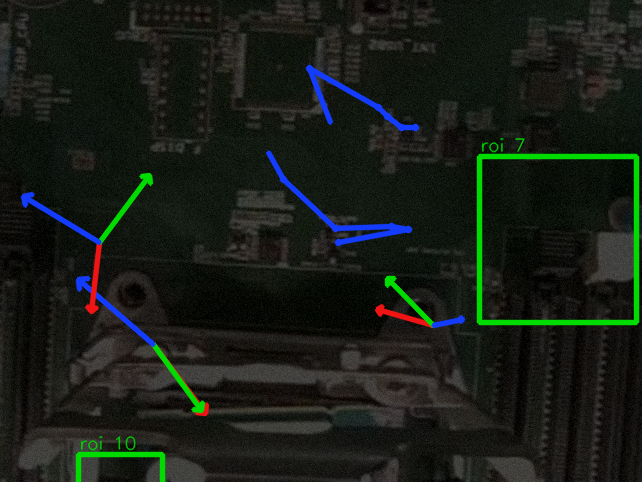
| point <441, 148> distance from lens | 16.1 centimetres |
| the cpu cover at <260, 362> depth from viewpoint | 15.4 centimetres |
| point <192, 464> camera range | 13.6 centimetres |
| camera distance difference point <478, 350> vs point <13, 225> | 2.7 centimetres |
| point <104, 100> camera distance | 15.6 centimetres |
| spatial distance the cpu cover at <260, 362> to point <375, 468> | 2.9 centimetres |
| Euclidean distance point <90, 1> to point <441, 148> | 7.4 centimetres |
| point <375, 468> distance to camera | 14.0 centimetres |
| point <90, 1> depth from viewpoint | 15.4 centimetres |
